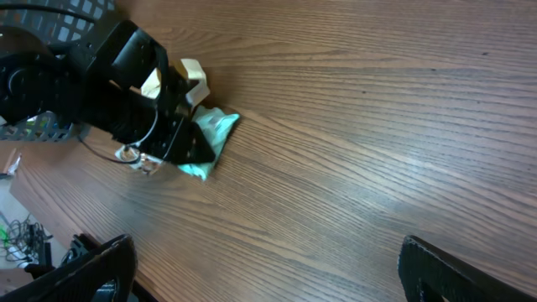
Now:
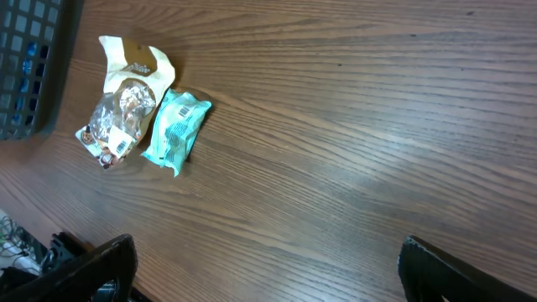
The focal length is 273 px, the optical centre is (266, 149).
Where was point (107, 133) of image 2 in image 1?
hidden
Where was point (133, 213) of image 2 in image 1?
[155, 219]
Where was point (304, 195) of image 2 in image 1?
[324, 210]
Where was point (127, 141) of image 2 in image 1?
hidden
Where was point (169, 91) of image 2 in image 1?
[201, 106]
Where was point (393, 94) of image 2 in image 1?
[413, 121]
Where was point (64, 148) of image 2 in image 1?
[94, 153]
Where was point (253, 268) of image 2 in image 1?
[270, 279]
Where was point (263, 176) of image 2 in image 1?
[285, 190]
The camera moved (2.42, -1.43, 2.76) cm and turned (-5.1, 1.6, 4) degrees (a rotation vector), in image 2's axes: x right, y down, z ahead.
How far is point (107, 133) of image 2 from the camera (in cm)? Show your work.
Match in image 1: hidden, so can't triangulate
Depth ≈ 45.7 cm
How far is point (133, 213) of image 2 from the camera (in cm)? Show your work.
Match in image 1: (155, 219)
Lens distortion: small
Corrected for the turn = (155, 219) rotated by (5.1, -1.6, -4) degrees = (153, 202)
Disparity in x = 153 − 133 = 20 px
Pixels from centre = 153 − 266 = -113 px
Depth = (focal length × move right − pixels from centre × move ahead) ÷ disparity = (273 × 2.42 − (-113) × 2.76) ÷ 20 = (660.66 − (-311.88)) ÷ 20 = 972.54 ÷ 20 = 48.6 cm
